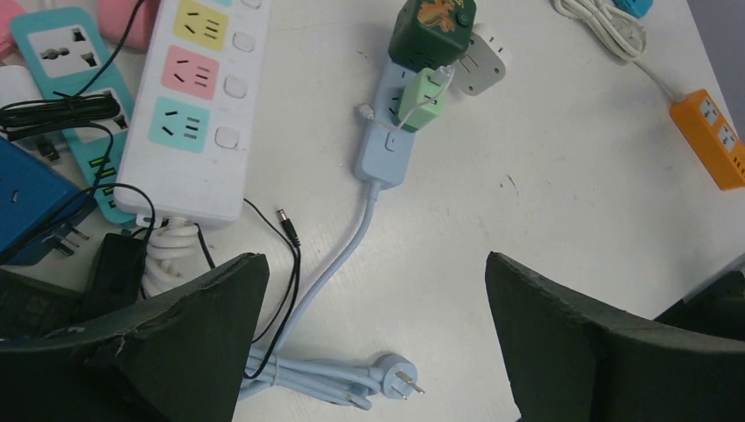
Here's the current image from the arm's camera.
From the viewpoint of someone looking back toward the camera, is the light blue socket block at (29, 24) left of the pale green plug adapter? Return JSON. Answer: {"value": "no"}
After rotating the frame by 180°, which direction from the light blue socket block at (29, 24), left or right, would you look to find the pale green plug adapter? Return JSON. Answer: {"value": "left"}
